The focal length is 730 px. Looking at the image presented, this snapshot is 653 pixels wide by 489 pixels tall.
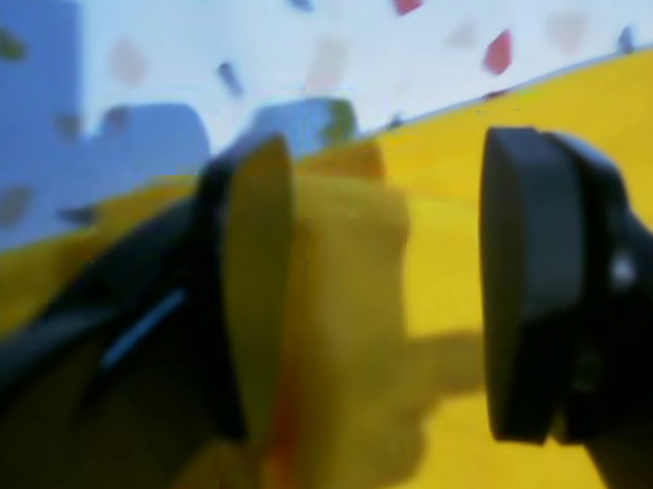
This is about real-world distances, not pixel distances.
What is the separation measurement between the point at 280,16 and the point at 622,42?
88 millimetres

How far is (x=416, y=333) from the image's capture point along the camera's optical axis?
0.585 feet

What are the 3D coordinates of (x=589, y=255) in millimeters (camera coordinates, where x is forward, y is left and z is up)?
(86, -32, -1)

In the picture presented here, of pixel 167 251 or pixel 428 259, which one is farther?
pixel 428 259

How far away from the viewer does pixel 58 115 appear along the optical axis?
6.67 inches

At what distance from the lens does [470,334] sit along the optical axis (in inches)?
7.03

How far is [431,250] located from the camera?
0.576 feet

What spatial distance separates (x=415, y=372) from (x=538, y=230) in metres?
0.097

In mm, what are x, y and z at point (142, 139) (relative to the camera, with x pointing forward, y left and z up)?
(171, 41, 24)

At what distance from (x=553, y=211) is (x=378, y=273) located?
0.089 metres

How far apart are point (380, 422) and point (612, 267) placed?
0.346 ft

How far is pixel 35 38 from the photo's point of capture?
0.168 metres

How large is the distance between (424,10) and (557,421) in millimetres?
115

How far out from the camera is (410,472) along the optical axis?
0.180m

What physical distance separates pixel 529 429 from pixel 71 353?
0.193 ft

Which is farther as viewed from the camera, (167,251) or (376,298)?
(376,298)

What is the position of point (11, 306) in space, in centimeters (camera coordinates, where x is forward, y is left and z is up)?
(16.6, 6.8, -1.3)

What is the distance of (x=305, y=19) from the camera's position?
174 mm

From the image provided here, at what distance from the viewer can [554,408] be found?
94 mm

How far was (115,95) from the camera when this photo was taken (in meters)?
0.170
